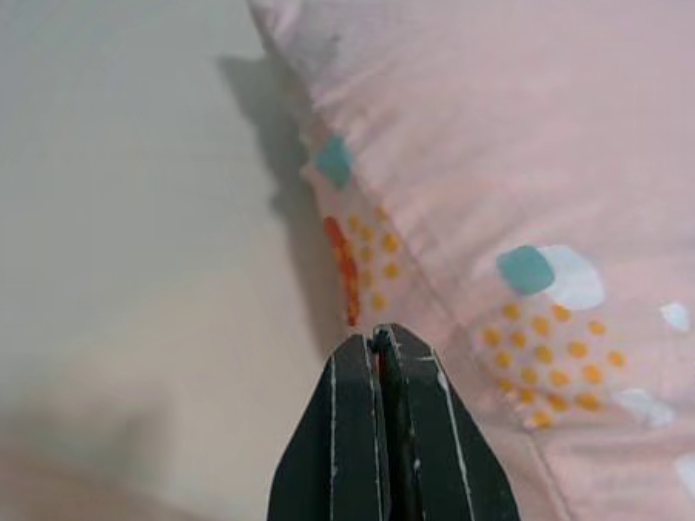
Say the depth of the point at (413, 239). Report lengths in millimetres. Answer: 297
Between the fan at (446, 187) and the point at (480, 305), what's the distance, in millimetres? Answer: Fan not found
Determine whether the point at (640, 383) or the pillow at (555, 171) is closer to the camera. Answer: point at (640, 383)
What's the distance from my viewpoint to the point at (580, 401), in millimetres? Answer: 231
